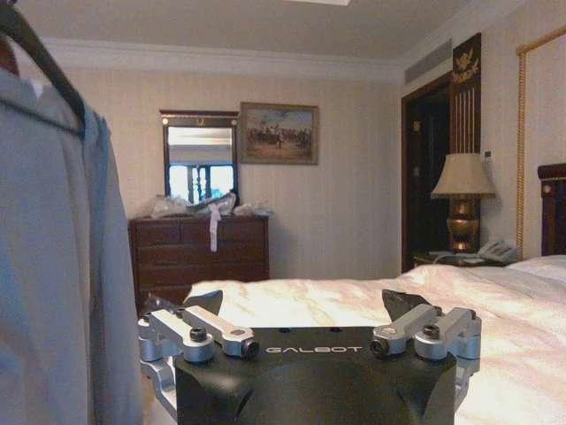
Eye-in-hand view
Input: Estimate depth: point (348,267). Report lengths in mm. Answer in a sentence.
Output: The estimated depth of point (348,267) from the camera is 3819 millimetres.
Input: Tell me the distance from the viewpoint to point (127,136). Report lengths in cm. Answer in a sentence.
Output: Point (127,136) sits 334.0 centimetres from the camera.
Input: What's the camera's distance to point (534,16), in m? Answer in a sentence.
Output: In camera coordinates, point (534,16) has a depth of 2.214 metres.
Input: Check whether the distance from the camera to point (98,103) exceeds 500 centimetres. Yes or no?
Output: no
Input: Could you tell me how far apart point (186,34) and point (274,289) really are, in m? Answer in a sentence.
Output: The distance of point (186,34) from point (274,289) is about 2.649 metres.
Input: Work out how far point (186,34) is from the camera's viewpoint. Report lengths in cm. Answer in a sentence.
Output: Point (186,34) sits 312.3 centimetres from the camera.
